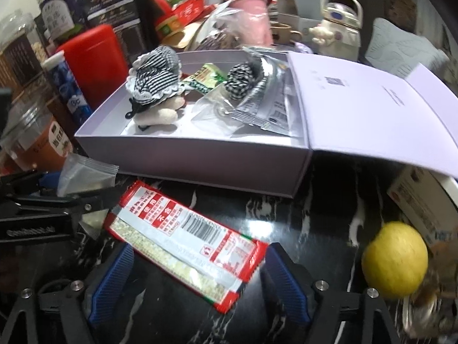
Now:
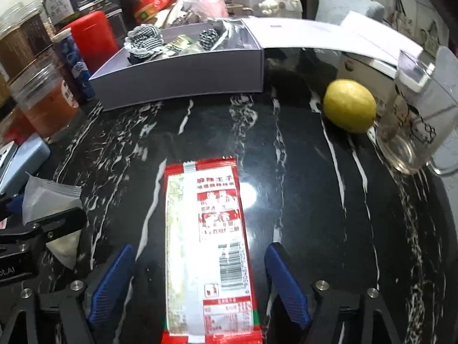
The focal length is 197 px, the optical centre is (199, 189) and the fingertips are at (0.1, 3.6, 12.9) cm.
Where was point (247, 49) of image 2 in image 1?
[289, 138]
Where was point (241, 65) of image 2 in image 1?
[276, 164]
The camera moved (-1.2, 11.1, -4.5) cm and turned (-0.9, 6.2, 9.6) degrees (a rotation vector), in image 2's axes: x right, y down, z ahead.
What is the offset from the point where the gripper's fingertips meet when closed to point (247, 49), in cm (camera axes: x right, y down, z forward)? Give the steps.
Match in image 1: (289, 138)
Lens distortion: too large to triangulate
Estimated depth ≈ 16.9 cm
Right of the camera ≈ 5.1 cm
Down from the camera ≈ -15.2 cm
From the fingertips = (right, down, depth) - fingertips = (5.1, -15.2, 16.9) - (0.1, 3.6, 12.9) = (5.0, -18.8, 4.0) cm
Is that point where the fingertips would close? no
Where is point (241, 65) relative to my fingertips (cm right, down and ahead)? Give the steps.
Match in image 1: (276, 164)
Lens distortion: too large to triangulate
Estimated depth ≈ 18.6 cm
Right of the camera ≈ 4.7 cm
Down from the camera ≈ -13.9 cm
From the fingertips = (right, down, depth) - fingertips = (4.7, -13.9, 18.6) - (0.1, 3.6, 12.9) = (4.6, -17.5, 5.7) cm
Is that point where the fingertips would close? no
